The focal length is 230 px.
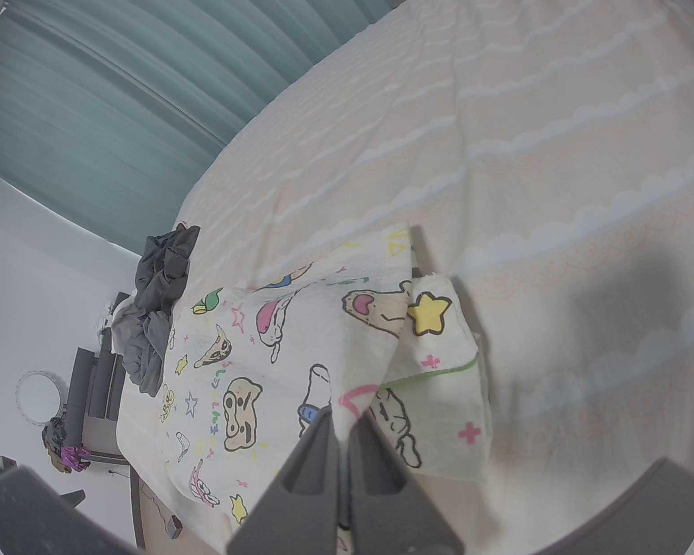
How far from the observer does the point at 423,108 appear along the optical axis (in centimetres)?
21.1

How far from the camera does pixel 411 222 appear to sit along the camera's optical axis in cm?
16.5

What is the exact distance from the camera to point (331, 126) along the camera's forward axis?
0.324 metres

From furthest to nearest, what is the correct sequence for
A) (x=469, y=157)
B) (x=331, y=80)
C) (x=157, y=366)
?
(x=331, y=80), (x=157, y=366), (x=469, y=157)

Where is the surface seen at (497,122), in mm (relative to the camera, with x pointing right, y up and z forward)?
(122, 125, 146)

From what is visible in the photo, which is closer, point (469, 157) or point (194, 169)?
point (469, 157)

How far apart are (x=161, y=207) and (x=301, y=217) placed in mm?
2064

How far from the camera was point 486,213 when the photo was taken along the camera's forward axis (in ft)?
0.428

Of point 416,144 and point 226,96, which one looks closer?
point 416,144

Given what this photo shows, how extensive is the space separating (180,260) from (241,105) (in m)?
1.234

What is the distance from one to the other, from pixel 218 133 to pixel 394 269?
170.2cm

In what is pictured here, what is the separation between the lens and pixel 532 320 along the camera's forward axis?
0.096 meters

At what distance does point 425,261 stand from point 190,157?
1.831m

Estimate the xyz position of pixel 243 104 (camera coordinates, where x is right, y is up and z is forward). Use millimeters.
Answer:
(-618, 1069, 1143)

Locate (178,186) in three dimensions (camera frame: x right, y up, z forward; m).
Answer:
(-1.295, 0.717, 1.466)

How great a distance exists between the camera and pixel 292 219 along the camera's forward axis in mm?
264

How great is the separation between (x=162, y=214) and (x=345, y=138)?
211.4 centimetres

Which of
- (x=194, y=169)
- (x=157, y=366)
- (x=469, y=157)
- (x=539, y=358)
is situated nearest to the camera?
(x=539, y=358)

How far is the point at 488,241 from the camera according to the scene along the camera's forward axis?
4.88 inches

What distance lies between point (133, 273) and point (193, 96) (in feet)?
5.837

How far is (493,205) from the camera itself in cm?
12.9

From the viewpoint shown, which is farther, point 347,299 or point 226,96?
point 226,96

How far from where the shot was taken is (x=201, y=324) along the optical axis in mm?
211
